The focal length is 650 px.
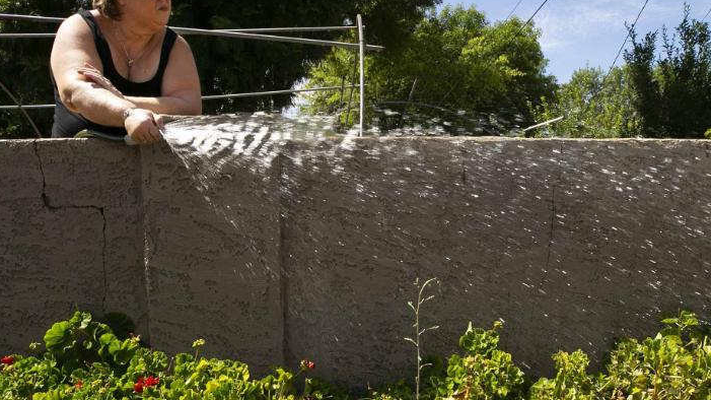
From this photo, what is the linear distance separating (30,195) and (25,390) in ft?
2.75

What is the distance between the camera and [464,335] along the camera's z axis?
2.50m

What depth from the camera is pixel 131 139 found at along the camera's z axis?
252 cm

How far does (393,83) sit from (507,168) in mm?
17969

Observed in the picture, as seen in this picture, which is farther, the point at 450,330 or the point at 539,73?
the point at 539,73

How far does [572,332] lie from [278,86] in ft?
34.6

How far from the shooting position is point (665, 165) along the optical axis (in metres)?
2.64

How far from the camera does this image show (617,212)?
266 cm

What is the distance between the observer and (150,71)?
9.61 ft

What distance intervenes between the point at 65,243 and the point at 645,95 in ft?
52.2

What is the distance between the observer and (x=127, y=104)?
2.55m

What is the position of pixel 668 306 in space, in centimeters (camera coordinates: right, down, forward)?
(133, 45, 271)

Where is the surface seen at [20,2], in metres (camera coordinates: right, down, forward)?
(-5.30, -3.11, 10.75)

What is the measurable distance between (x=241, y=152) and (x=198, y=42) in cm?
862

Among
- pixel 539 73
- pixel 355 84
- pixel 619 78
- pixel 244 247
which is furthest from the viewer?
pixel 539 73

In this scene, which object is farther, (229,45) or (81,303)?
(229,45)

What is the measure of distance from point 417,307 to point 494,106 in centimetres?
2486

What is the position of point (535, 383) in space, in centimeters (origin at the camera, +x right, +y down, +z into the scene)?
(72, 73, 255)

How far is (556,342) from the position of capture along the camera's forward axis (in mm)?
2678

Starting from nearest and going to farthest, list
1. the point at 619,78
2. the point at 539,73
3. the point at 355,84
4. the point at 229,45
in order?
the point at 355,84
the point at 229,45
the point at 619,78
the point at 539,73

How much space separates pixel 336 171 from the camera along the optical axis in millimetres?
2560

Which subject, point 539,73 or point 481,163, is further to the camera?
point 539,73

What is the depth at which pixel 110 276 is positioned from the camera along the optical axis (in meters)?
2.75
